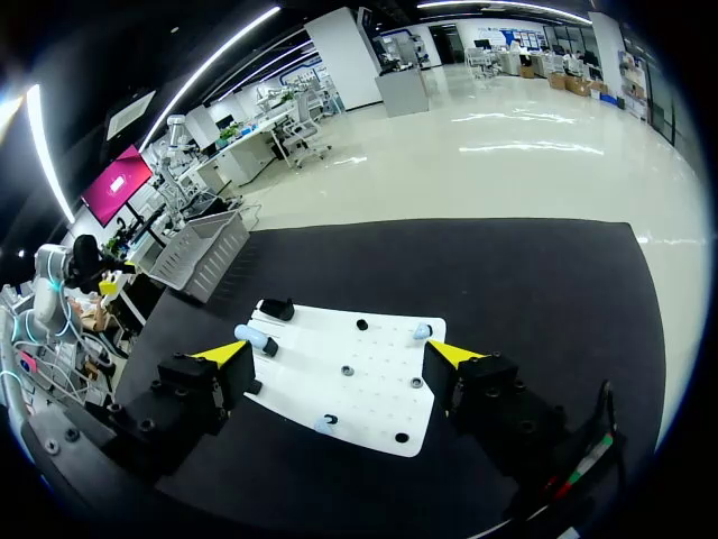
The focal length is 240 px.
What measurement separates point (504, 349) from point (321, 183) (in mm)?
2486

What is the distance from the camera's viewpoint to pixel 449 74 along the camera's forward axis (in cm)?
399.9

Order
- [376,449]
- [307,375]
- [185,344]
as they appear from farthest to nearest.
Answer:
[185,344]
[307,375]
[376,449]

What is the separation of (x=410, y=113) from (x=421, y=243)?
3.826m

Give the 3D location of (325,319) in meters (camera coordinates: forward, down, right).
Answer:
(0.315, 0.078, -0.026)

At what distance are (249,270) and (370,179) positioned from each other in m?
1.879

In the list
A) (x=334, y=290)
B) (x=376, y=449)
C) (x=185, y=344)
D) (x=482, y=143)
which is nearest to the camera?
(x=376, y=449)

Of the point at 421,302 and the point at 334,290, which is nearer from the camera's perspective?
the point at 421,302

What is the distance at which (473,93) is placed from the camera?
3.067 metres

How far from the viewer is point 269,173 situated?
11.532 feet

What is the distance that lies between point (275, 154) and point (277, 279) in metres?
4.182

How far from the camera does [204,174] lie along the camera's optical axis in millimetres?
3628

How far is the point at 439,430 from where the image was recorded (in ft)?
0.577

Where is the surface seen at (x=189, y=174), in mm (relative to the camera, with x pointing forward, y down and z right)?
(3540, -1642, -2935)

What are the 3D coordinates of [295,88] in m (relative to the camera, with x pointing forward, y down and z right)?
(4.058, -3.767, -1.076)

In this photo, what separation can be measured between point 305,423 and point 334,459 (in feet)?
0.186

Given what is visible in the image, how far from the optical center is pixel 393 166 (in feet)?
7.027

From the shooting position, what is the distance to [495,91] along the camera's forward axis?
292.4 cm

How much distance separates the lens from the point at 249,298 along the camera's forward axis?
16.21 inches

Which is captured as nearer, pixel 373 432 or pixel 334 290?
pixel 373 432

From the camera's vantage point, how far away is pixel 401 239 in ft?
1.205

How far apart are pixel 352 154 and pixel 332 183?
670 mm

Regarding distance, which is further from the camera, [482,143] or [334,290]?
[482,143]
